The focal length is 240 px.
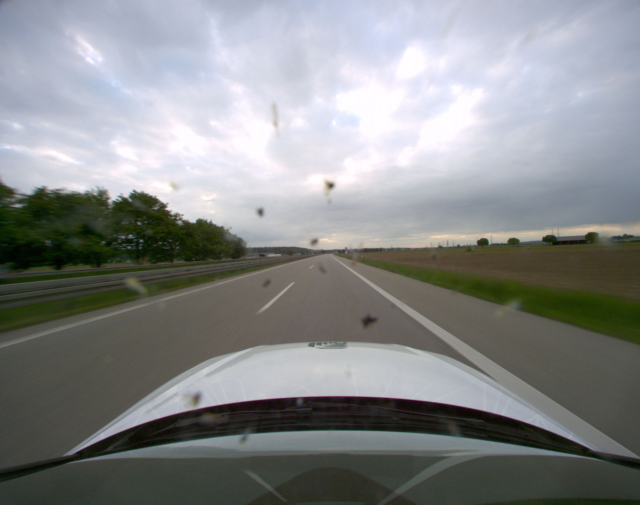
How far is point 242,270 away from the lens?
67.4ft

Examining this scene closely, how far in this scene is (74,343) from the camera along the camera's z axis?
4.28 metres

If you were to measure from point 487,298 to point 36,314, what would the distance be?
12.7 metres

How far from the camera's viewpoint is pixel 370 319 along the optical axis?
549 cm

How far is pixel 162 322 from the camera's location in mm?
5516

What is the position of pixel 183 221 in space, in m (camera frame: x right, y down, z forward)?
(-26.16, -5.37, 44.46)

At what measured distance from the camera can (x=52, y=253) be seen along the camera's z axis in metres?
23.8

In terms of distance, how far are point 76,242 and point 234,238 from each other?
50.2 meters

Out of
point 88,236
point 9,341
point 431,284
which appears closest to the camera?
point 9,341

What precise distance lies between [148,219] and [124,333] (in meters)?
38.4

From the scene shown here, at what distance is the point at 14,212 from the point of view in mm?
20050

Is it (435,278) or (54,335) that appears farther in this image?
(435,278)

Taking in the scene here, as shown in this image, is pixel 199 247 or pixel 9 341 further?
pixel 199 247

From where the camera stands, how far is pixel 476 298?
7.86 meters

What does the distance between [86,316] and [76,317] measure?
0.23 metres

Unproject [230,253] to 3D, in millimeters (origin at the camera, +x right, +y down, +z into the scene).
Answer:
(-26610, 556, 68169)

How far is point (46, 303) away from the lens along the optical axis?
19.6 ft

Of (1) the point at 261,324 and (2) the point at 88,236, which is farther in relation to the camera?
(2) the point at 88,236

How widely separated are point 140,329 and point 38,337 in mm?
1727

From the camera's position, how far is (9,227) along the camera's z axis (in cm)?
1982

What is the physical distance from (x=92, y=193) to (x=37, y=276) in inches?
1043

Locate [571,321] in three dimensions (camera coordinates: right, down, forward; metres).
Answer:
(5.15, 1.45, 4.99)

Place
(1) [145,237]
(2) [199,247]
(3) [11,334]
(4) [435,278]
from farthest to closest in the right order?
(2) [199,247] → (1) [145,237] → (4) [435,278] → (3) [11,334]
